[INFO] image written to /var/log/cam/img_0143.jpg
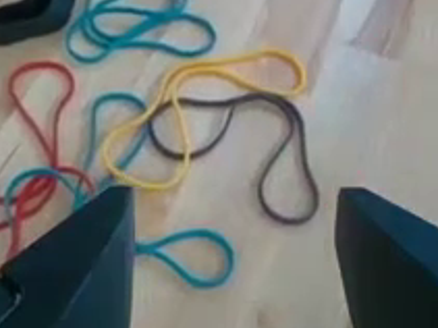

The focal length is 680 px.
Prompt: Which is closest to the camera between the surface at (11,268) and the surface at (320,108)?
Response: the surface at (11,268)

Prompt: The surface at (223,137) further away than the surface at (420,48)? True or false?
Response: false

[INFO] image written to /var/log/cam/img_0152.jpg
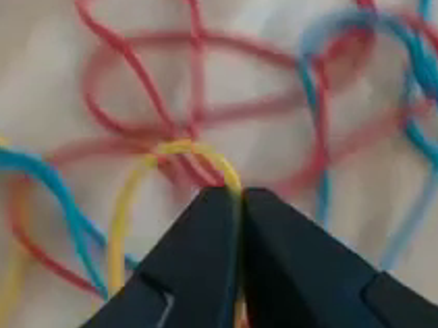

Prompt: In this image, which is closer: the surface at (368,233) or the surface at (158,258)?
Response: the surface at (158,258)

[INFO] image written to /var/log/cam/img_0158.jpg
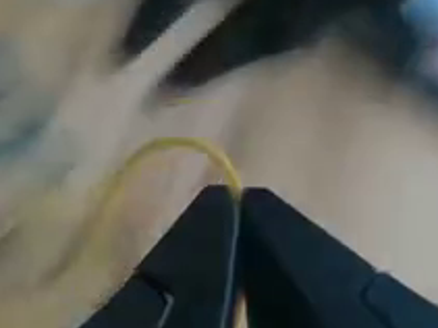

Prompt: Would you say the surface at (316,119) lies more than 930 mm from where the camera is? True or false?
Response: false

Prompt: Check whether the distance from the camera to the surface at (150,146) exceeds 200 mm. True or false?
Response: true

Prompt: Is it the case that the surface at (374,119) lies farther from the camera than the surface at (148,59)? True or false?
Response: true

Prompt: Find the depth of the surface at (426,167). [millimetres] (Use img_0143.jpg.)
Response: 344 mm

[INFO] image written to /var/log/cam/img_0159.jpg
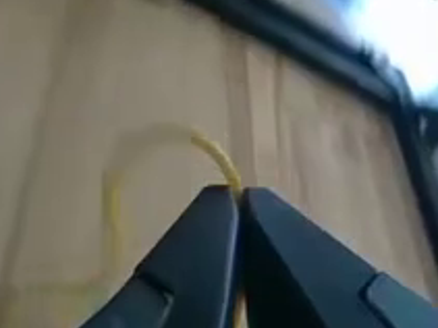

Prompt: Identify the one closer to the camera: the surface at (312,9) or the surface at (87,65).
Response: the surface at (87,65)

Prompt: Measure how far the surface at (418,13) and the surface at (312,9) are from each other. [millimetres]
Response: 3226 mm

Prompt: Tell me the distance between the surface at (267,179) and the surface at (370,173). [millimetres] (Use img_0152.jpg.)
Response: 26 mm

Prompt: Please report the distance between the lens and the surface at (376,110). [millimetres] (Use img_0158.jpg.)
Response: 623 mm

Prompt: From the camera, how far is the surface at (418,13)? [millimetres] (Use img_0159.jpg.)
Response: 3723 mm

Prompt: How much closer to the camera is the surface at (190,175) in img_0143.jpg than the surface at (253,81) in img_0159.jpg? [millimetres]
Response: 279 mm

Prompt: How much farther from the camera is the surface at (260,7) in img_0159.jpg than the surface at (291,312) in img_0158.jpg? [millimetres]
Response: 582 mm

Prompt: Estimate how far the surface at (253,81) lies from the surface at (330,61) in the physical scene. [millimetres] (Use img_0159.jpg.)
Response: 119 mm

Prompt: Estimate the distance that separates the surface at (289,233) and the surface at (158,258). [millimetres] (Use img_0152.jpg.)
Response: 18 mm

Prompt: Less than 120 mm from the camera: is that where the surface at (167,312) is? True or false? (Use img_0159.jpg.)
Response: true

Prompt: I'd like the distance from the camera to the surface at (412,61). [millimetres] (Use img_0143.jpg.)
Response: 386 mm

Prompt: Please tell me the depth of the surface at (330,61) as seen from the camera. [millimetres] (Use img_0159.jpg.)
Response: 679 mm

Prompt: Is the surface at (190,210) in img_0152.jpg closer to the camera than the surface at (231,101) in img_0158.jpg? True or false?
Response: true

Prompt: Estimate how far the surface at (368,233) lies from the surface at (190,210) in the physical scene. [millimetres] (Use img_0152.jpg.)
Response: 77 mm

